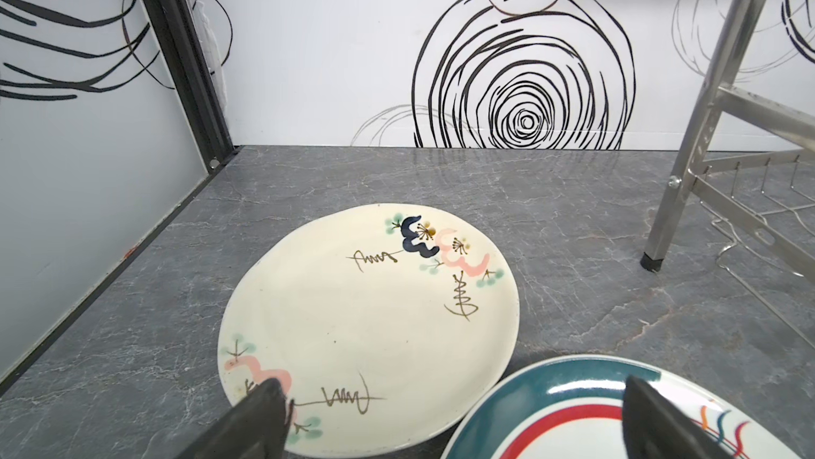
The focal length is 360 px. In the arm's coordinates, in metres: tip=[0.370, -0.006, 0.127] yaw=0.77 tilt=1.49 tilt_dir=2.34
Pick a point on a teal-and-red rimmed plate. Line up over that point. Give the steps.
Teal-and-red rimmed plate: at (535, 447)
Going straight down, the gripper lands: below the picture
Gap right in the picture ≈ 0.046 m
Gap up in the picture ≈ 0.042 m
Picture right, in the arm's axes = (cos(yaw), sin(yaw)) = (cos(0.77), sin(0.77)) = (0.718, 0.696)
Picture up, in the arm's axes = (-sin(yaw), cos(yaw)) = (-0.696, 0.718)
Move = gap right · picture right + gap up · picture up = 0.046 · (0.718, 0.696) + 0.042 · (-0.696, 0.718) = (0.004, 0.062) m
Target = tip + move = (0.370, -0.006) + (0.004, 0.062) = (0.374, 0.056) m
Distance to move = √(0.004² + 0.062²) = 0.062 m
Lined up before moving (within 0.02 m)? 0.062 ≥ 0.02, so no
